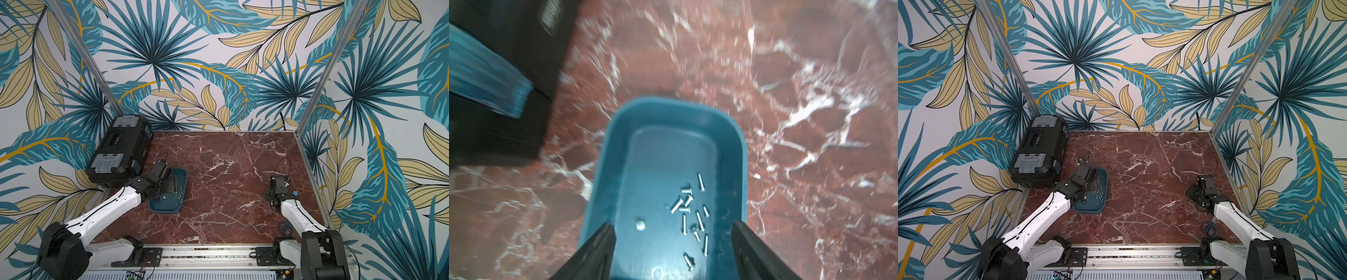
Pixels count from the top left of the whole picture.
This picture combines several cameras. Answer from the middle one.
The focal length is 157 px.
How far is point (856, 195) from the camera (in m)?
0.247
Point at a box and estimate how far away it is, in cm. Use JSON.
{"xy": [675, 104], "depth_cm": 19.1}
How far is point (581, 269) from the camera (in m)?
0.062
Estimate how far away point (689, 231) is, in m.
0.217
